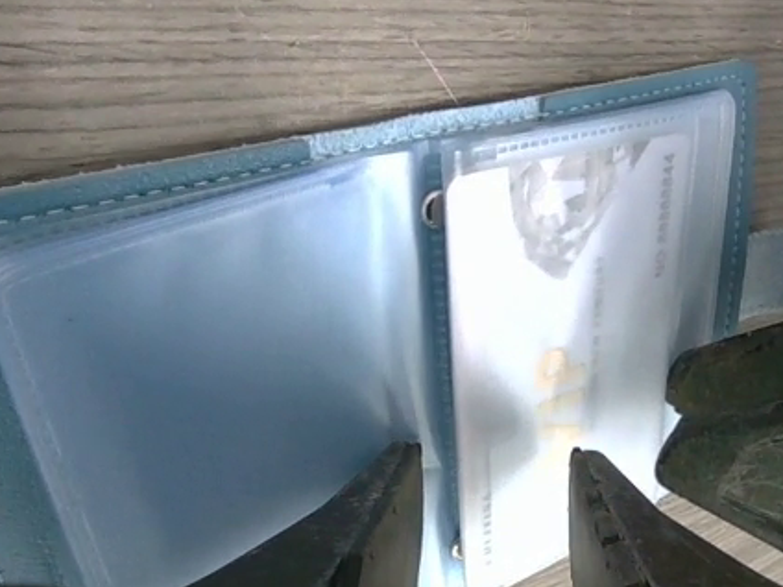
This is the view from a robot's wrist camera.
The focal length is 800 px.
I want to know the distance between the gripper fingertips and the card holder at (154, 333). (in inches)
2.5 in
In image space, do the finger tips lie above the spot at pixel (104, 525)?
yes
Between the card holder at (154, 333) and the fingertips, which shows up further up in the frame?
the card holder at (154, 333)
